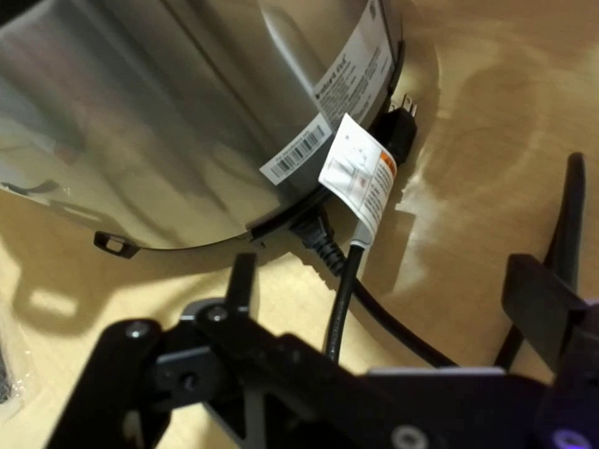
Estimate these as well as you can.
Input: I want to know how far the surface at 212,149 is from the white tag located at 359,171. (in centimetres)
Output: About 7.8 centimetres.
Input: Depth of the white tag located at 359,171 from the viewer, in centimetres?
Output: About 23.5 centimetres.
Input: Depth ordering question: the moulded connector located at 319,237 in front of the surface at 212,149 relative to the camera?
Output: No.
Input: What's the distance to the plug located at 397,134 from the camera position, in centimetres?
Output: About 27.5 centimetres.
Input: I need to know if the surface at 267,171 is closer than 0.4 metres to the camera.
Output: Yes.
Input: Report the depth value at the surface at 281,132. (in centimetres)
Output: About 21.0 centimetres.
